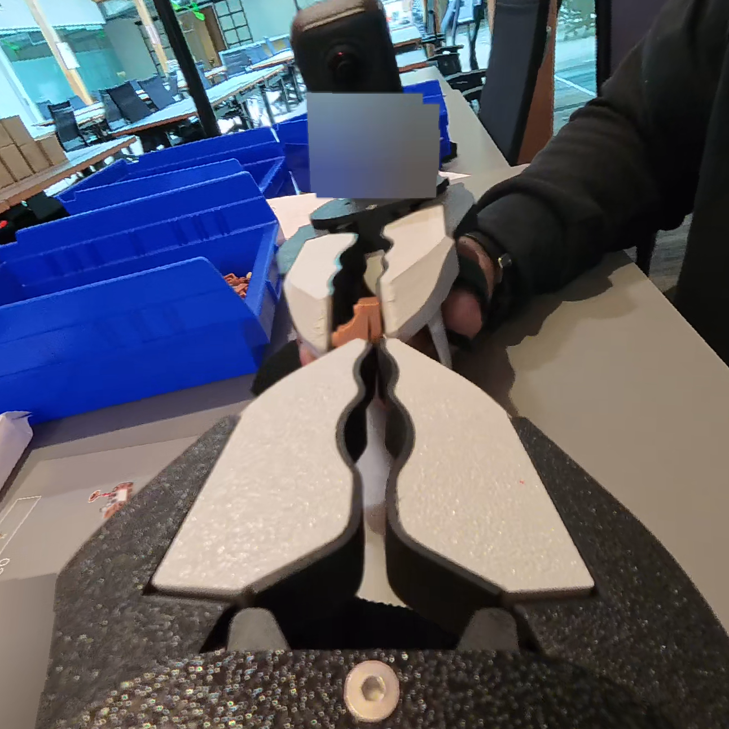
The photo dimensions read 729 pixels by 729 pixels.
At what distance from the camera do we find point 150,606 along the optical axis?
0.06 m

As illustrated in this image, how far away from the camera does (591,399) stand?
0.26 metres

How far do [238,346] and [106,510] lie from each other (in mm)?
135

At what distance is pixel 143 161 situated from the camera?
2.716ft

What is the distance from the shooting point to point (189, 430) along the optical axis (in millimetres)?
321

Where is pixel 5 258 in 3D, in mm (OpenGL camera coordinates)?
(-368, 108, -486)

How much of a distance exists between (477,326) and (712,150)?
0.20 meters

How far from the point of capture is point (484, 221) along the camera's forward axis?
326mm

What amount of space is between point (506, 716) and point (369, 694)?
0.59 inches

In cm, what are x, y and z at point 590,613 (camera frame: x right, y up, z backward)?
(3.0, -3.3, -5.8)

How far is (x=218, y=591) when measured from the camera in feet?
0.20

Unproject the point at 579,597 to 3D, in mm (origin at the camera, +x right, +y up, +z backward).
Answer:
(30, -32, -60)

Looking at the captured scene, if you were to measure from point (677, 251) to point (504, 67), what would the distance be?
42.70 inches

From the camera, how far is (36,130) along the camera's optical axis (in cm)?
497.6

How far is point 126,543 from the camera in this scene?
6.9 centimetres

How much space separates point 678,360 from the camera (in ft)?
0.87

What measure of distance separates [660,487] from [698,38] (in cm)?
28.6
